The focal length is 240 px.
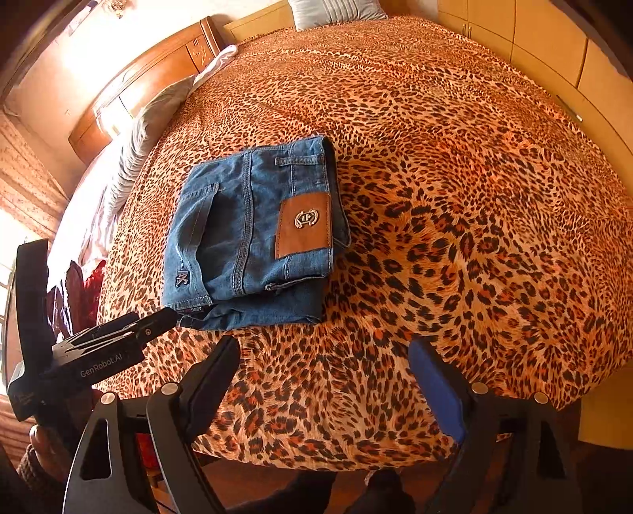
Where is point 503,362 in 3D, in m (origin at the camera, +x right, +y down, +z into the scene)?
(0.180, 0.092, 0.175)

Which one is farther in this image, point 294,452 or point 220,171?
point 220,171

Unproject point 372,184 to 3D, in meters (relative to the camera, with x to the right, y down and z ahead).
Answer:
(0.064, -0.107, 0.286)

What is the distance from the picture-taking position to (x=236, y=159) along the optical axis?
0.27 meters

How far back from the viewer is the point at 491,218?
0.762 feet

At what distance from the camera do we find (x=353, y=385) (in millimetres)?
205

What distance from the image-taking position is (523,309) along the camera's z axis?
0.18m

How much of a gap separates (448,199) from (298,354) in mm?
245

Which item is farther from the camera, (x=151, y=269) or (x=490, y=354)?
(x=151, y=269)

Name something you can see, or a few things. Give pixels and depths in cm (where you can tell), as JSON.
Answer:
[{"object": "wooden headboard", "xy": [150, 86]}, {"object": "shiny metal badge", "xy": [306, 218], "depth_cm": 22.9}]

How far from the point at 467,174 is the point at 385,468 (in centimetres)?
36.3

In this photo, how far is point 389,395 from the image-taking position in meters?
0.19

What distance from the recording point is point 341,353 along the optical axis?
8.63 inches

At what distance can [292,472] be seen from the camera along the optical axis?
0.604ft

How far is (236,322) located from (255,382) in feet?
0.22

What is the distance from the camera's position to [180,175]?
1.353 ft

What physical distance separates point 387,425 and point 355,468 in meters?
0.06

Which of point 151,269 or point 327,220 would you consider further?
point 151,269
